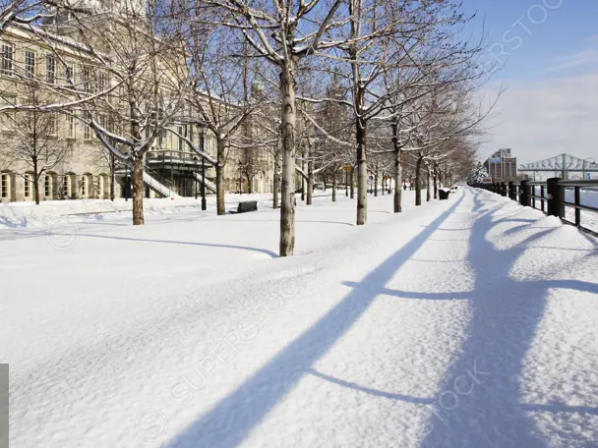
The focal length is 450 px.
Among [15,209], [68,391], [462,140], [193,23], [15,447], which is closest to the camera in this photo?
[15,447]

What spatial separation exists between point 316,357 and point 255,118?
2093 centimetres

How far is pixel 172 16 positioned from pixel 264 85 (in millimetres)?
14458

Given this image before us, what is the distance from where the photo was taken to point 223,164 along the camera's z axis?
69.1 feet

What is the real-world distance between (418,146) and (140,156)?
13.6 meters

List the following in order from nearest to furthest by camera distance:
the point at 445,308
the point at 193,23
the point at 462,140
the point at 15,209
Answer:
the point at 445,308 → the point at 193,23 → the point at 15,209 → the point at 462,140

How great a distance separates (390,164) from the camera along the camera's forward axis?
155ft

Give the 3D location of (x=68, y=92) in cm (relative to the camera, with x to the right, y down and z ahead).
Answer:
(-666, -380, 1173)

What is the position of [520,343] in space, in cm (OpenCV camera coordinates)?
(159, 86, 373)

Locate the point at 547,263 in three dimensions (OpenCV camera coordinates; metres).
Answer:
(2.88, 0.43, 5.97)

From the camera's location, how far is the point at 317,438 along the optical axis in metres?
2.46

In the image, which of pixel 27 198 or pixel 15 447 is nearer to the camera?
pixel 15 447

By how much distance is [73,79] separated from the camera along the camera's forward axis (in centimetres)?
1394

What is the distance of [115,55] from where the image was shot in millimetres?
13610

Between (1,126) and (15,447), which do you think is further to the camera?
(1,126)

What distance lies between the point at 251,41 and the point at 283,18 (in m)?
1.21

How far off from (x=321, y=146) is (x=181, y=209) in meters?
10.7

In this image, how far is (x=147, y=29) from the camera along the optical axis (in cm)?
1174

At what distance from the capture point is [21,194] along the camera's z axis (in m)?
32.8

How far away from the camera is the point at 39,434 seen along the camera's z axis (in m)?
2.23

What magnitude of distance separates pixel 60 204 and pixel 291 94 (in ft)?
78.0

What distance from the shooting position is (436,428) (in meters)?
2.65

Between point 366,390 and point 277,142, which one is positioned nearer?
point 366,390
